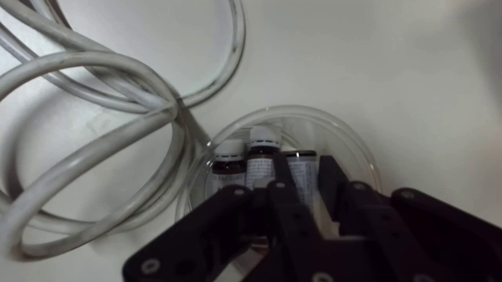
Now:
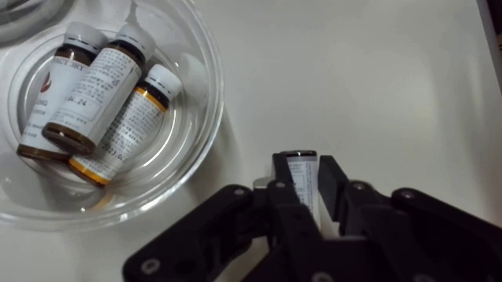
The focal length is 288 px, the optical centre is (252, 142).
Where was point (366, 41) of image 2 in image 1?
[428, 65]
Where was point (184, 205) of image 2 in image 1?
hidden
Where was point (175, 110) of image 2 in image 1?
hidden
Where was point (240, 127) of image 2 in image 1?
hidden
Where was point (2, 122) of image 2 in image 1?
hidden
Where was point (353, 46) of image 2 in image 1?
[418, 75]
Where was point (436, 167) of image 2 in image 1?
out of view
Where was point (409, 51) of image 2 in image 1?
[468, 54]
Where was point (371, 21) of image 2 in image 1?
[429, 43]
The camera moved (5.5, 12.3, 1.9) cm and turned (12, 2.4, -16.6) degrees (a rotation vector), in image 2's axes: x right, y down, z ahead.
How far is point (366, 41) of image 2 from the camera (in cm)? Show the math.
In image 1: (428, 65)
Lens distortion: small
Without the rotation = (428, 65) rotated by (-12, -2.4, 16.6) degrees = (415, 176)
Disparity in y = 176 - 41 = 135 px
Pixels from centre = 176 - 142 = 34 px
Depth = (focal length * move down - pixels from centre * move ahead) / disparity = (288 * 12.3 - 34 * 1.9) / 135 = (3542.4 - 64.6) / 135 = 3477.8 / 135 = 25.8 cm
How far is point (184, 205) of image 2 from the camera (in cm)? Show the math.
In image 1: hidden, so can't triangulate
Estimated depth ~ 19.7 cm
